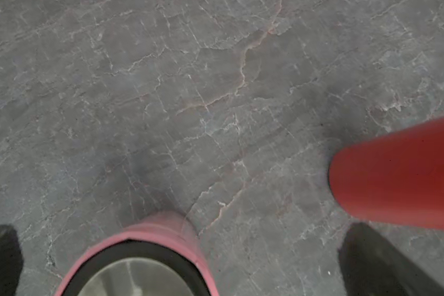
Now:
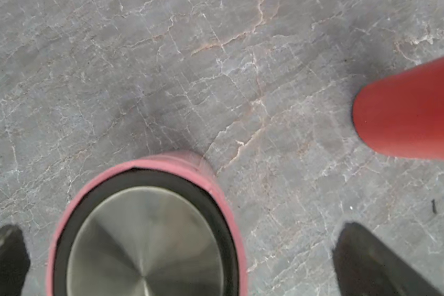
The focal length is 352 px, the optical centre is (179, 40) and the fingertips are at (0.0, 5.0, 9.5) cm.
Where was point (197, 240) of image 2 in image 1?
out of view
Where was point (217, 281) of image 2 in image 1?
out of view
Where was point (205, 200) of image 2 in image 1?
[191, 272]
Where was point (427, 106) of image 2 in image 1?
[394, 174]
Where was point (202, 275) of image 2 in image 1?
out of view
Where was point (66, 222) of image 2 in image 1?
[62, 292]
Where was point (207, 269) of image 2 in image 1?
out of view
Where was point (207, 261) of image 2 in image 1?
out of view
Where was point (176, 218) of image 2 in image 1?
[165, 290]
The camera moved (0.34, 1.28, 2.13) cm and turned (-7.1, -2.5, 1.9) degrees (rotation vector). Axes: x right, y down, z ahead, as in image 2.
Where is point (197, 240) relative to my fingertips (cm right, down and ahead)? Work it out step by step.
In image 1: out of view, so can't triangulate
Depth by eye ≈ 11.0 cm
Right of the camera ≈ 0.6 cm
Down from the camera ≈ 5.9 cm
From the fingertips = (right, down, depth) - fingertips = (0.6, 5.9, 11.0) - (0.0, 5.0, 9.5) = (0.6, 0.9, 1.5) cm
Is that point where the fingertips would close? maybe
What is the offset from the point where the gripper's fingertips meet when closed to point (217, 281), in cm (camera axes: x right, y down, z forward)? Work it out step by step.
In image 1: out of view, so can't triangulate
Depth by eye ≈ 10.7 cm
Right of the camera ≈ 1.2 cm
Down from the camera ≈ 6.9 cm
From the fingertips = (right, down, depth) - fingertips = (1.2, 6.9, 10.7) - (0.0, 5.0, 9.5) = (1.2, 1.9, 1.2) cm
Is that point where the fingertips would close? no
